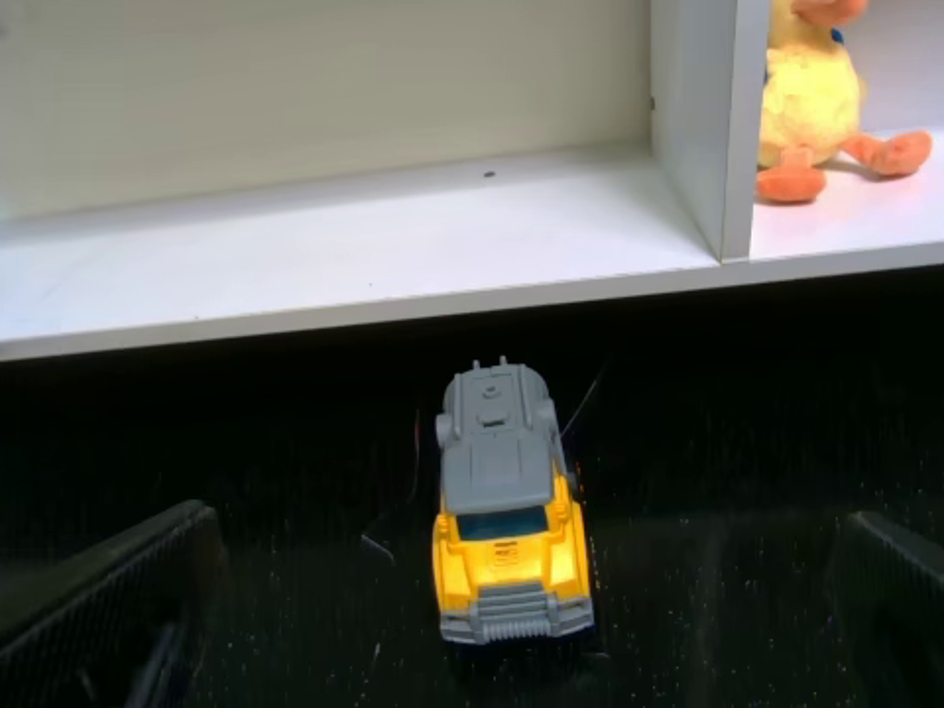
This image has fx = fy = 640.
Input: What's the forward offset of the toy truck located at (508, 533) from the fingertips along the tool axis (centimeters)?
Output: Something like 10.8 centimeters.
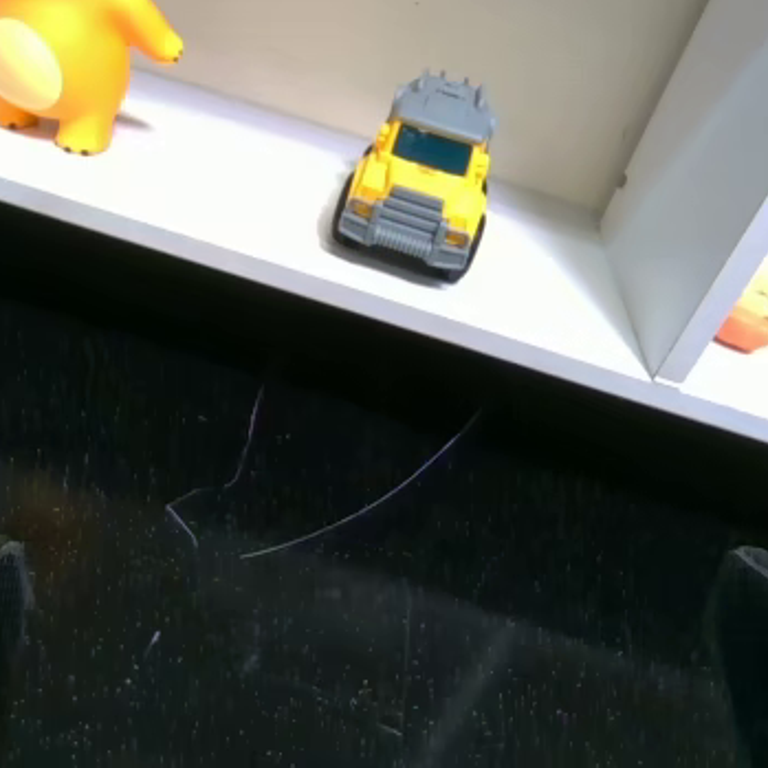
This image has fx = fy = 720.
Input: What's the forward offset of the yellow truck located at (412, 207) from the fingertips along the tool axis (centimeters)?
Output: Something like 22.3 centimeters.
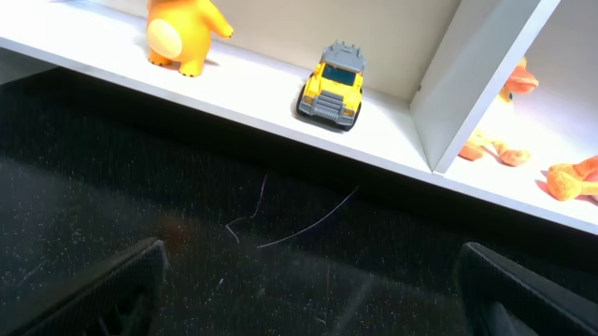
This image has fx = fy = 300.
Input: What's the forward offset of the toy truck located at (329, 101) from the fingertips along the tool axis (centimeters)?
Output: Something like 22.3 centimeters.
